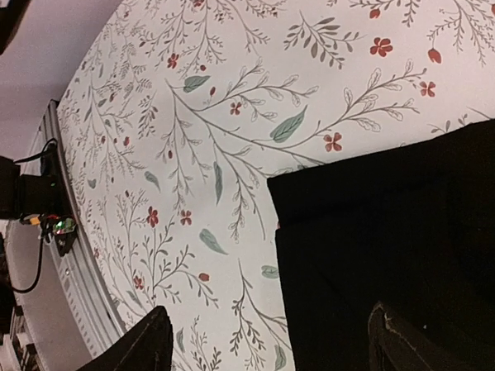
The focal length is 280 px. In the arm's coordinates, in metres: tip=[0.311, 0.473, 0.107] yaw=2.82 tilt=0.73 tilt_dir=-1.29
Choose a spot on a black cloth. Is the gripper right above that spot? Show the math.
Black cloth: at (406, 227)
Going straight down, the gripper lands at: (330, 273)
Offset right in the image ≈ 0.048 m
Offset up in the image ≈ 0.029 m
Image right, in the arm's axes = (cos(yaw), sin(yaw)) = (cos(2.82), sin(2.82)) = (-0.949, 0.316)
Image up, in the arm's axes = (-sin(yaw), cos(yaw)) = (-0.316, -0.949)
Move = offset right × image right + offset up × image up = 0.048 × (-0.949, 0.316) + 0.029 × (-0.316, -0.949) = (-0.055, -0.012) m
New position = tip + move = (0.311, 0.473) + (-0.055, -0.012) = (0.256, 0.461) m
Length of the move = √((-0.055)² + (-0.012)²) = 0.056 m
Lined up (within 0.02 m)? 0.056 ≥ 0.02, so no
